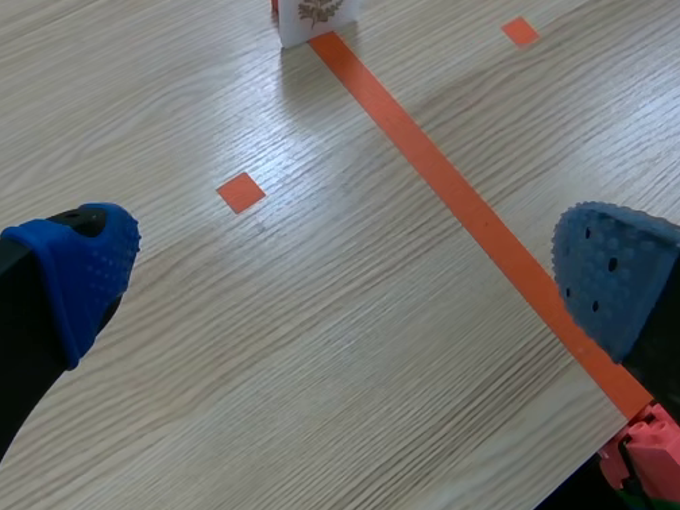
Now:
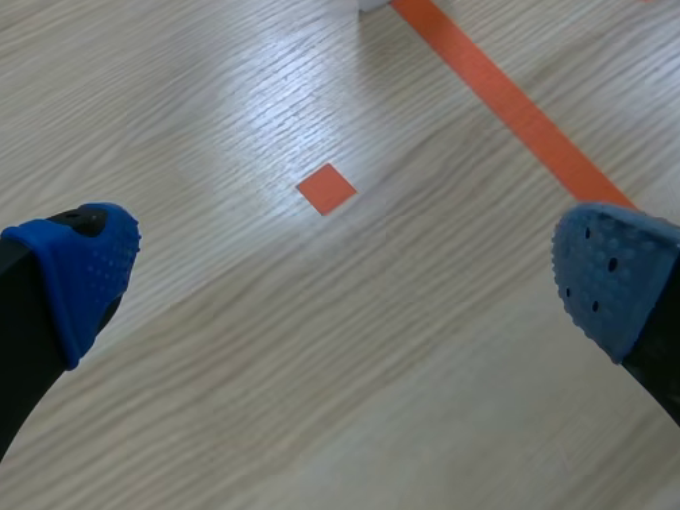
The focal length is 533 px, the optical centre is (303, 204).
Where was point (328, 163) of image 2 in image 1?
[244, 172]
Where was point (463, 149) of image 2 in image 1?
[358, 162]
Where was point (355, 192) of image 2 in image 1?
[265, 195]
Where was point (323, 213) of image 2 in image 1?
[236, 212]
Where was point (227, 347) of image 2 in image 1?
[149, 317]
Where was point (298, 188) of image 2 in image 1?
[218, 191]
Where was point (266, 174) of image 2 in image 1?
[192, 179]
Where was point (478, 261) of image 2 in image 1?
[362, 253]
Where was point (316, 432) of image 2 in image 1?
[216, 388]
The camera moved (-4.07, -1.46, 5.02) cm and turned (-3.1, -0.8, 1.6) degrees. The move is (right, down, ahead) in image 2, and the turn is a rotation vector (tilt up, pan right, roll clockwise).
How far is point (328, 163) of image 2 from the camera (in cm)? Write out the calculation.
In image 1: (244, 172)
Lens distortion: small
Corrected for the turn = (244, 172) rotated by (3.1, 0.8, -1.6) degrees = (250, 145)
Shift in x = 250 - 328 = -78 px
Pixels from centre = 250 - 303 = -53 px
Depth = (focal length * move right - pixels from centre * move ahead) / shift = (533 * (-4.07) - (-53) * 5.02) / (-78) = (-2169.31 - (-266.06)) / (-78) = -1903.25 / (-78) = 24.4 cm
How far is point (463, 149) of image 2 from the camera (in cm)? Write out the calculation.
In image 1: (358, 162)
Lens distortion: small
Corrected for the turn = (358, 162) rotated by (3.1, 0.8, -1.6) degrees = (364, 131)
Shift in x = 364 - 463 = -99 px
Pixels from centre = 364 - 303 = 61 px
Depth = (focal length * move right - pixels from centre * move ahead) / shift = (533 * (-4.07) - 61 * 5.02) / (-99) = (-2169.31 - 306.22) / (-99) = -2475.53 / (-99) = 25.0 cm
